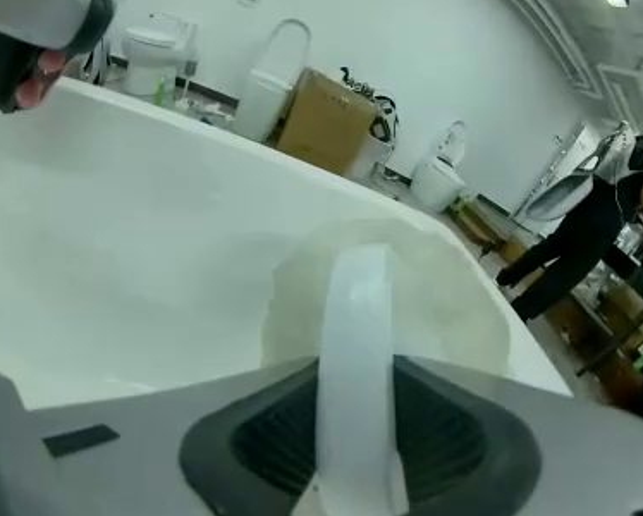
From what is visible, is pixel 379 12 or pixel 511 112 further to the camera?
pixel 511 112

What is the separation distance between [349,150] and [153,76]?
159.3 centimetres

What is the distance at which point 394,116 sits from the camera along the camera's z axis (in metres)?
1.973

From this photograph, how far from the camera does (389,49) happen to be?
72.25 inches

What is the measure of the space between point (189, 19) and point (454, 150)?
2.889 metres

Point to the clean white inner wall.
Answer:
(110, 231)

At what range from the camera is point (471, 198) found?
2990 millimetres

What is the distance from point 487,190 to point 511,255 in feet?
3.757

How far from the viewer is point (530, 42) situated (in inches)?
65.29

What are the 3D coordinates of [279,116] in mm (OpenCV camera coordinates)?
(-331, -1004, 1711)

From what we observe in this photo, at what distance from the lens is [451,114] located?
226.2 centimetres

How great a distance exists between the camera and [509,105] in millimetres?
2175

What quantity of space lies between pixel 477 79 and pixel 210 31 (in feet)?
8.592

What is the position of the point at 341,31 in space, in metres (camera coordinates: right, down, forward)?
(0.095, -1.921, 1.735)

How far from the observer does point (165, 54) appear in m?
1.453

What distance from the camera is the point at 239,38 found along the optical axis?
1.734 metres
